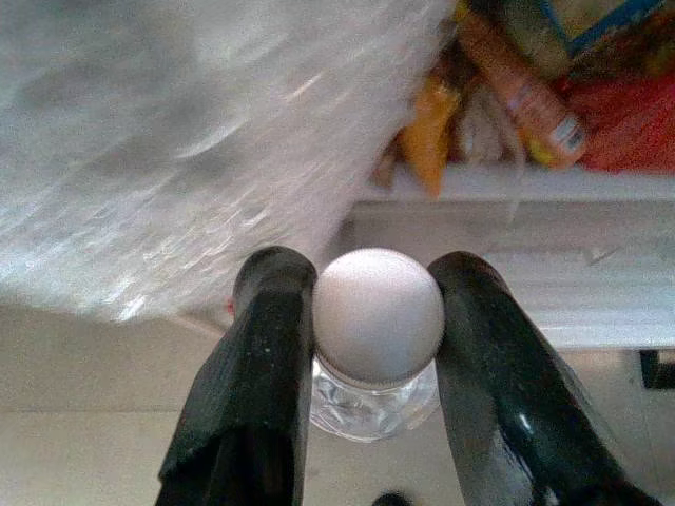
farther from lens, the spot at (289, 279) or the spot at (542, 151): the spot at (542, 151)
more remote of the white cap near (377, 314) and the spot at (550, 173): the spot at (550, 173)
sensor-to-spot at (448, 267) distance: 3.5 inches
the spot at (611, 160) depth value: 16.2 inches
distance camera to the spot at (483, 25): 13.6 inches
